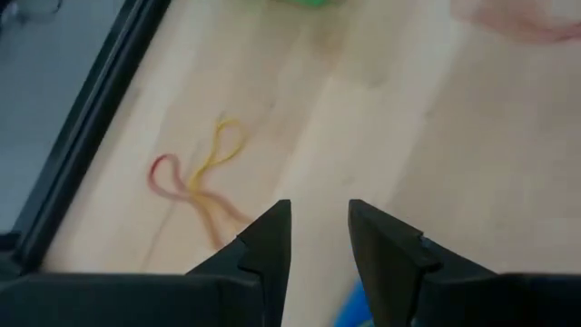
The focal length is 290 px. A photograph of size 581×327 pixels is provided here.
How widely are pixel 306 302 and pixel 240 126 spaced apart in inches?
6.67

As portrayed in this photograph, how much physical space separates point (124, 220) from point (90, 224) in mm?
44

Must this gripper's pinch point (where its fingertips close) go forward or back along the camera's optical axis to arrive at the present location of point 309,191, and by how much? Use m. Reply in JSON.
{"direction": "forward", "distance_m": 0.150}

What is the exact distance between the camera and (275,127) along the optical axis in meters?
0.28

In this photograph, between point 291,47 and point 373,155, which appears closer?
point 373,155

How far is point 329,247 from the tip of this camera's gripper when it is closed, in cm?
14.8

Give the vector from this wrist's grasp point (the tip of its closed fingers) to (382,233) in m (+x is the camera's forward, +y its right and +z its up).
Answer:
(-0.033, 0.013, 0.002)

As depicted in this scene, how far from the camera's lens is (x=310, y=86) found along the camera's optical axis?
0.898 feet

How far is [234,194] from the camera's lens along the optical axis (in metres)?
0.28

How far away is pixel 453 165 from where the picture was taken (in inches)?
9.24

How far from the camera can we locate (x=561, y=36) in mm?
230

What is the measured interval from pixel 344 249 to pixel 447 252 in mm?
185

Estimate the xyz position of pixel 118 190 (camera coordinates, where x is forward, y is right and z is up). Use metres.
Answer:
(0.307, -0.184, -0.025)

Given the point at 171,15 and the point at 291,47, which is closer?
the point at 291,47

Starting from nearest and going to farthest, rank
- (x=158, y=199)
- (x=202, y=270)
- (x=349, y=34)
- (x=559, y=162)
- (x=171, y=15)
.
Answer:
(x=202, y=270) < (x=559, y=162) < (x=349, y=34) < (x=158, y=199) < (x=171, y=15)

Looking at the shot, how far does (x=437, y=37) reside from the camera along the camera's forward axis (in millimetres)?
253

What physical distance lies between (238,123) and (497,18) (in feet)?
0.80

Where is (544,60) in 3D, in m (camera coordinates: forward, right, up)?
(0.230, 0.199, 0.084)

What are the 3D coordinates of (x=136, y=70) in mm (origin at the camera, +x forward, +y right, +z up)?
(325, -174, 107)

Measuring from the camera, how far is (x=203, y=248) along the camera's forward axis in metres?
0.28

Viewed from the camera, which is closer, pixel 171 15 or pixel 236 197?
pixel 236 197

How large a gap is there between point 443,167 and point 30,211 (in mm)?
413

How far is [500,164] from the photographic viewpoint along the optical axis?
227mm

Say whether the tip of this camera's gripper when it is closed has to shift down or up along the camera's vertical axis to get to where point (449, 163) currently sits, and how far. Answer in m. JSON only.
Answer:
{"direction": "up", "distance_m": 0.021}

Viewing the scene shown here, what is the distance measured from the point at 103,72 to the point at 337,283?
32.3cm

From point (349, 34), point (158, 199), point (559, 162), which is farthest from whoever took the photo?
point (158, 199)

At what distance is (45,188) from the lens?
310 mm
